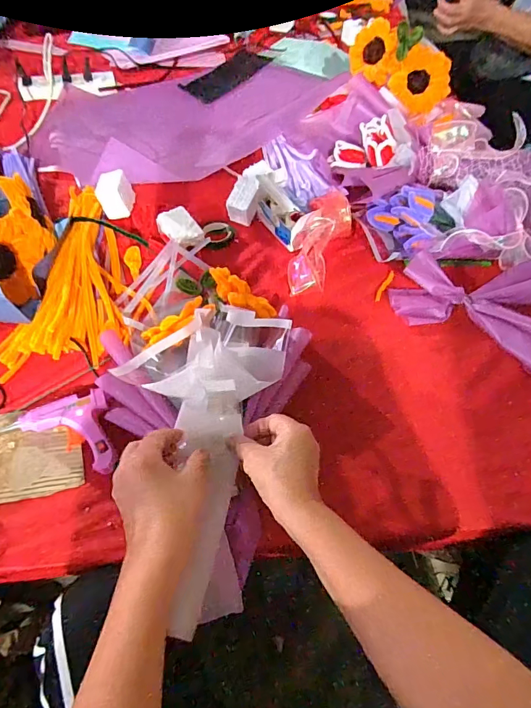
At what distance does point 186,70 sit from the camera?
1029mm

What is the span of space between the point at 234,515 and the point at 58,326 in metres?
0.32

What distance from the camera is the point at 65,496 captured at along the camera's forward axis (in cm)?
47.2

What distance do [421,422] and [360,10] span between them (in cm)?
119.6

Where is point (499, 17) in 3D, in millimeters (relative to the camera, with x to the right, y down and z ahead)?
(602, -865, 1088)

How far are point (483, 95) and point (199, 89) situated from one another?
84.5 centimetres

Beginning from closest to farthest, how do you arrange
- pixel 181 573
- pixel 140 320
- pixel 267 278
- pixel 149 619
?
pixel 149 619 → pixel 181 573 → pixel 140 320 → pixel 267 278

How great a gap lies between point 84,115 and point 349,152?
1.848ft

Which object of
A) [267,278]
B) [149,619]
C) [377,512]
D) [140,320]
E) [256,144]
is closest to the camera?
[149,619]

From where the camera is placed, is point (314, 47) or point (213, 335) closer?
point (213, 335)

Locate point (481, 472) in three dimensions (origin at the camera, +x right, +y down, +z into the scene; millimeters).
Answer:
(265, 145, 518)

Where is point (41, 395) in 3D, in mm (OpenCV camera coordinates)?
(-287, 53, 542)

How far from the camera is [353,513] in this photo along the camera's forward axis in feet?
1.62

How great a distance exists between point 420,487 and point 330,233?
0.39 meters

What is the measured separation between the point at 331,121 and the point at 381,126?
4.55 inches

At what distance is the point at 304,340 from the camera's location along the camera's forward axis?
1.797 feet

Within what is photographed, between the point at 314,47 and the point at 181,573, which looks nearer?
the point at 181,573

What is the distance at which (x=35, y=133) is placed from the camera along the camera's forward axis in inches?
32.45

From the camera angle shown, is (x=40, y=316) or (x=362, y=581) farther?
(x=40, y=316)

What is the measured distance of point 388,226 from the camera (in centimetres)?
70.2

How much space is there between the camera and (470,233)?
2.096 ft

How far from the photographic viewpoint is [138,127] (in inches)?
35.00

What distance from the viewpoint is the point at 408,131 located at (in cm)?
74.7
